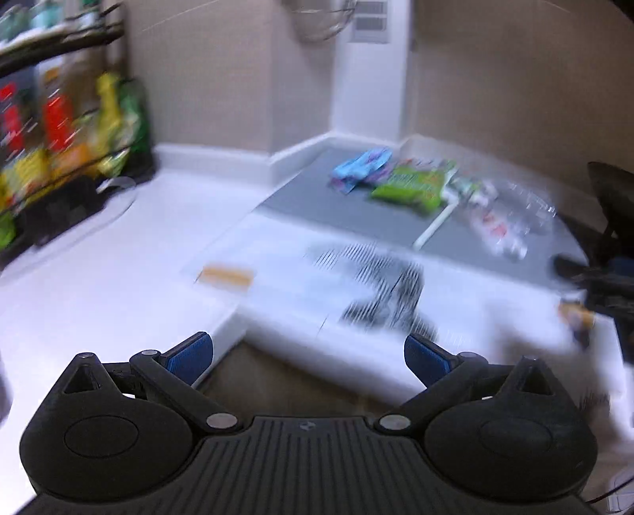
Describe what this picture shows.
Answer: A slightly blurry view over an open black gripper shows a white corner counter with a rack of bottles on the left and some colourful packets on a grey surface at the back.
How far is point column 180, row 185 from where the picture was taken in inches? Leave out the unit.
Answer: 23.9
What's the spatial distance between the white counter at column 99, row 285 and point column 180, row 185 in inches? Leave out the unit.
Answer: 12.5
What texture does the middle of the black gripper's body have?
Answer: Parallel ridges
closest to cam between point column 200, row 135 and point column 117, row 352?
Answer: point column 117, row 352
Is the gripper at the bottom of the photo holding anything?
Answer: No, its jaws are open and nothing is between them.
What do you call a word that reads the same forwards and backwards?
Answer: It is called a palindrome.
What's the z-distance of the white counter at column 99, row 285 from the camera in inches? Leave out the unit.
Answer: 14.8
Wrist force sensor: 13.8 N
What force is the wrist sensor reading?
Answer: The wrist sensor is reading 13.8 N.
